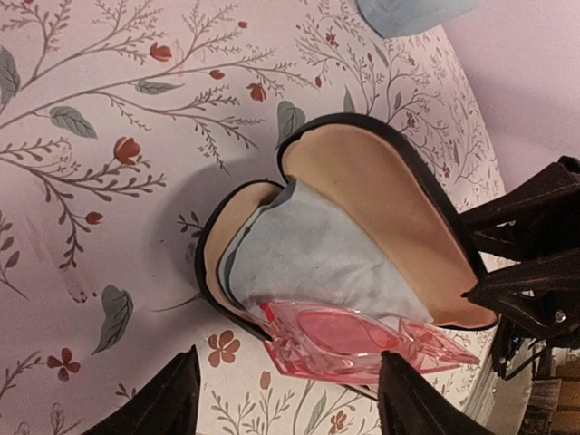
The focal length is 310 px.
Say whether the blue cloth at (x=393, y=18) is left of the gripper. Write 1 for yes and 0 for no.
0
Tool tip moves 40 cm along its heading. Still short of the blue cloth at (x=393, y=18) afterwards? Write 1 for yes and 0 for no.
0
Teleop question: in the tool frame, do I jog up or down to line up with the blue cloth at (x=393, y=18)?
up
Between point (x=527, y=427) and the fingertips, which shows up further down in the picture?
point (x=527, y=427)
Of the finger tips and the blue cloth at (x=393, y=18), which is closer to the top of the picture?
the blue cloth at (x=393, y=18)
